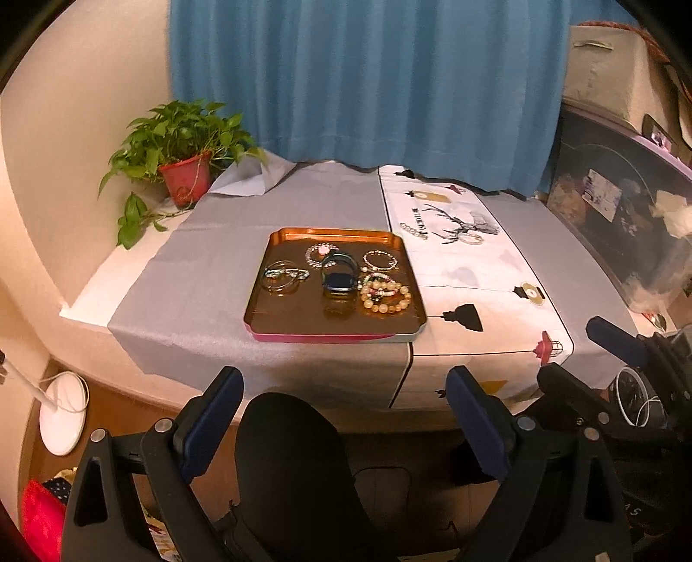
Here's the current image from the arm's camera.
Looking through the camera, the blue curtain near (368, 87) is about 58.8 centimeters away.
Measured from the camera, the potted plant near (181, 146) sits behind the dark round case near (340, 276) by 9.4 centimeters.
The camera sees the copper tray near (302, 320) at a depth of 37.1 centimeters.
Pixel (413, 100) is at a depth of 64.4 centimeters.
